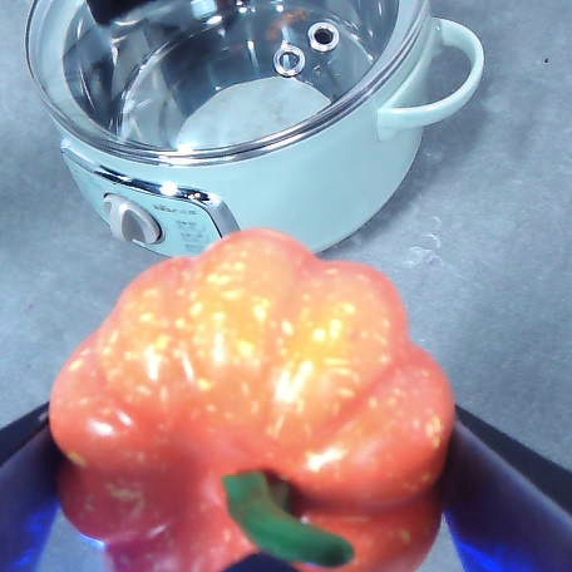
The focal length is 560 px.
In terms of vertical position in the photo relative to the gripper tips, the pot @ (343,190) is further up.
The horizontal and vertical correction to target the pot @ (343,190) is 0.055 m to the right and 0.012 m up.
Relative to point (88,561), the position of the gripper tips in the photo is higher.
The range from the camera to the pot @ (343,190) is 0.333 m.
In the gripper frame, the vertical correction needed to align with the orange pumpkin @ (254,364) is 0.031 m up.
